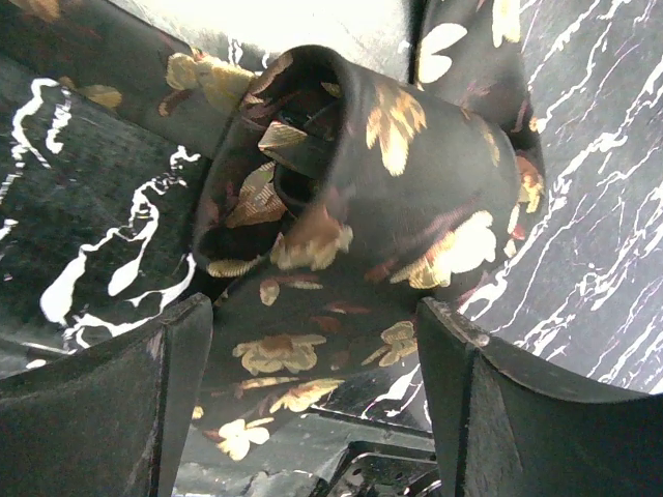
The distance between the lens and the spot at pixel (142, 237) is 15 cm.
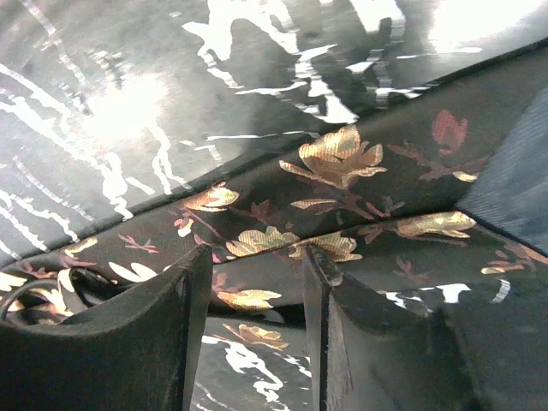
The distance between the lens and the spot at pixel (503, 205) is 12 cm.
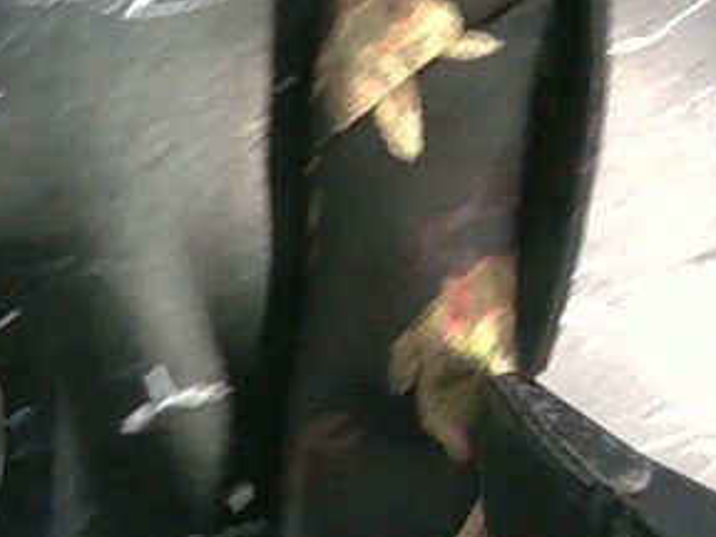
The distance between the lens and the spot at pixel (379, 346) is 15 cm.
